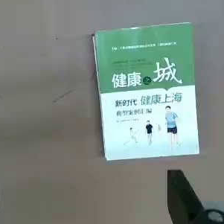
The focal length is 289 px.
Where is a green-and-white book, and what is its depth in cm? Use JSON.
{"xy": [145, 91], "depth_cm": 52.1}
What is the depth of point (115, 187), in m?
0.579
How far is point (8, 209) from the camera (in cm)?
58.3
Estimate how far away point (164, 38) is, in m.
0.511
